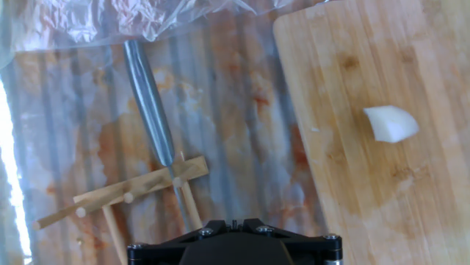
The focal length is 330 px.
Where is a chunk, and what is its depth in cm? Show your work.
Location: (391, 123)
Opposite edges: (372, 128), (409, 113)
Apparent size = √((409 − 372)² + (128 − 113)²) = 40 px
Real size ≈ 3.9 cm
Depth = focal length × real size / apparent size = 330 × 3.9 / 40 = 32.2 cm
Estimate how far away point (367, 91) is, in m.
0.354
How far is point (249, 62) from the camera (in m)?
0.377
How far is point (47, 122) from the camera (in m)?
0.392
